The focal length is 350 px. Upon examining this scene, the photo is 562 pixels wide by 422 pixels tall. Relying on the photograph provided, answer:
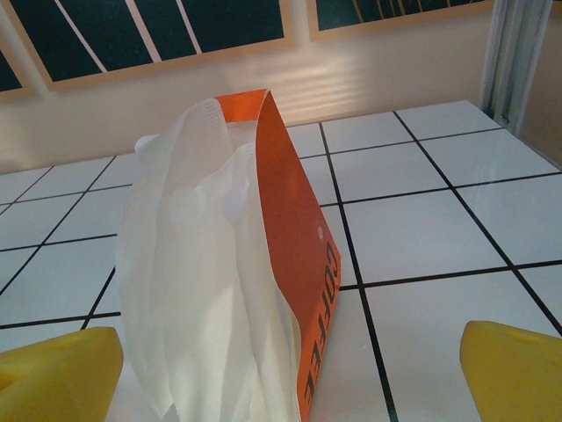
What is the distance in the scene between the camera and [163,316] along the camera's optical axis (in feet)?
0.478

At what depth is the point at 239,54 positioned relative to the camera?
0.435 m

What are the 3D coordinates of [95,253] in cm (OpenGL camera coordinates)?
(-17.2, -3.6, -31.9)

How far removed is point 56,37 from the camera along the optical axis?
0.421 metres

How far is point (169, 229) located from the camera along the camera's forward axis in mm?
151

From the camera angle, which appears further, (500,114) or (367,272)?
(500,114)

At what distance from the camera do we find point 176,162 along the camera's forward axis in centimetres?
15.8

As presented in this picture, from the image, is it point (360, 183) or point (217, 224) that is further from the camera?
point (360, 183)

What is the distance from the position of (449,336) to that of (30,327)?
11.42 inches

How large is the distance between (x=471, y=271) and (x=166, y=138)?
20.7cm

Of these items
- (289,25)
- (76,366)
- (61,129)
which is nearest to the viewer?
(76,366)

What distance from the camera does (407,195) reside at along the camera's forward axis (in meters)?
0.310

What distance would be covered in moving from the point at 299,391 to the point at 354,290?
9.8 centimetres

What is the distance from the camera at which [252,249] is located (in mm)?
135

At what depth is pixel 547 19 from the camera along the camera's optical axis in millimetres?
376

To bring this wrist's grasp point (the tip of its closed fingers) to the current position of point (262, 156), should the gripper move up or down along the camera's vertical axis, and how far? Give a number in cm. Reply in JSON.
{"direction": "up", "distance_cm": 6.0}

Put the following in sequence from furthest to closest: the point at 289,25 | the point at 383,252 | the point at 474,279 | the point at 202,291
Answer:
the point at 289,25, the point at 383,252, the point at 474,279, the point at 202,291

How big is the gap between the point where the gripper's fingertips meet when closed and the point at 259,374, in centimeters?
4.6

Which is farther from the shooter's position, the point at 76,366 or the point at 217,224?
the point at 217,224

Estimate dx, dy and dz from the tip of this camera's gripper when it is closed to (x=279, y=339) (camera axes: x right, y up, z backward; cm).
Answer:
(-0.2, -1.4, -4.2)

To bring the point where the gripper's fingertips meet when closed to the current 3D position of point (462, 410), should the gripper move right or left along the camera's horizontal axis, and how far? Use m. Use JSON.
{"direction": "right", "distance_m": 0.085}

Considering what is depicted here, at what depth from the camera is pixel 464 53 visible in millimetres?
437

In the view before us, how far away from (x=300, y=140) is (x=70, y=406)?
39.8 cm

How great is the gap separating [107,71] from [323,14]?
282mm

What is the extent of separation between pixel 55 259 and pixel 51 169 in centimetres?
25.2

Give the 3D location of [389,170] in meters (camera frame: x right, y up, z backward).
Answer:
(0.109, 0.044, -0.349)

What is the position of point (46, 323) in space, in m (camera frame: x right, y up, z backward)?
(-0.176, -0.081, -0.258)
